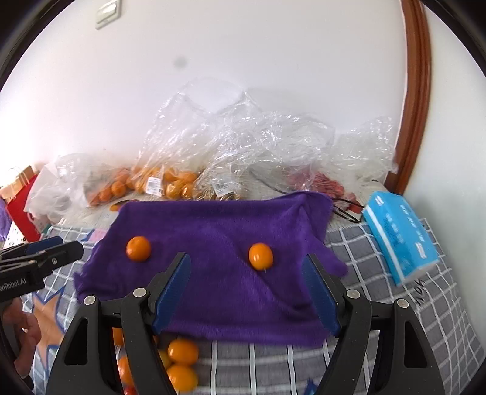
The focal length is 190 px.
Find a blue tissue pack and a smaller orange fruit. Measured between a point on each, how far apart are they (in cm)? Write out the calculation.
Blue tissue pack: at (398, 237), depth ≈ 20.4 cm
Smaller orange fruit: at (260, 256), depth ≈ 23.3 cm
Difference in the image plane ≈ 20.4 cm
Depth difference = 23.3 - 20.4 = 2.9 cm
Total distance = √(difference in the image plane² + depth difference²) = √(20.4² + 2.9²) = 20.6 cm
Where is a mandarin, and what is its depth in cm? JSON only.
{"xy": [138, 248], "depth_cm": 23.8}
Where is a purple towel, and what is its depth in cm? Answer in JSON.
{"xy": [219, 231], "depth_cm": 29.3}
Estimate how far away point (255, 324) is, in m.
0.183
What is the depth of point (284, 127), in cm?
20.2
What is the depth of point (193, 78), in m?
0.324
